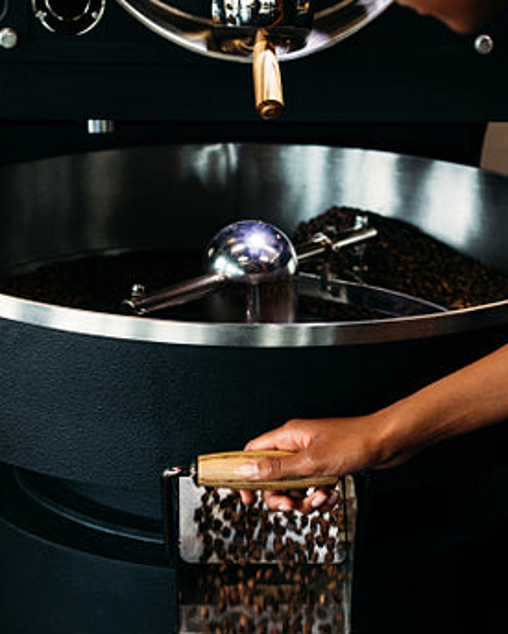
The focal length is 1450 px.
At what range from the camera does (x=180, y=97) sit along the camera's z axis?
4.84ft

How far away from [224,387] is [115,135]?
570 mm

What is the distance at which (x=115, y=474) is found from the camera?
117 centimetres

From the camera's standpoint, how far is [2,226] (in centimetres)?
155

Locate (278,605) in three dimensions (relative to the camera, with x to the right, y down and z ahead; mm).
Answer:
(20, 236, 1181)

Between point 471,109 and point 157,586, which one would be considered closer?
point 157,586

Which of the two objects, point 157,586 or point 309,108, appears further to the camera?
point 309,108

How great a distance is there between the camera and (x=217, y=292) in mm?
1433

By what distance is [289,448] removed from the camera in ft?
3.73

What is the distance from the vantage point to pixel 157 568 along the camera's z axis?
122cm

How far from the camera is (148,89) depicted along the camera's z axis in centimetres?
147

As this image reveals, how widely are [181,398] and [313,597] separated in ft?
0.66

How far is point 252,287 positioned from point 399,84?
0.92 ft

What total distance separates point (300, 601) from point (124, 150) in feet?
2.03

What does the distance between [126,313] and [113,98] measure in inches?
9.8

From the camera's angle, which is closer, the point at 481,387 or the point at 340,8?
the point at 481,387

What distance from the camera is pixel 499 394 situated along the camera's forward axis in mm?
1177

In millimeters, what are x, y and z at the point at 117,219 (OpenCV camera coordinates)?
(-153, -109, 1637)

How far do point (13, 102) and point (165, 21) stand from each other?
0.17 m

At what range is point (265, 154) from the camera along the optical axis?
1.63 m

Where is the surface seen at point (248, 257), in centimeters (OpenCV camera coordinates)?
(-1, -6, 137)
